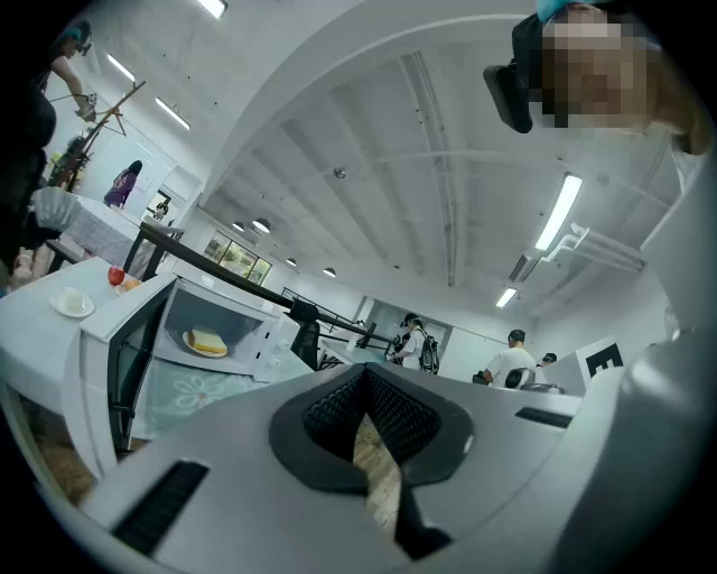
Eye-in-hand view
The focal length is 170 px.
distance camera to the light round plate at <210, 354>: 0.4 m
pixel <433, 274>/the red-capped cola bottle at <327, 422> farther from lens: No red-capped cola bottle in view
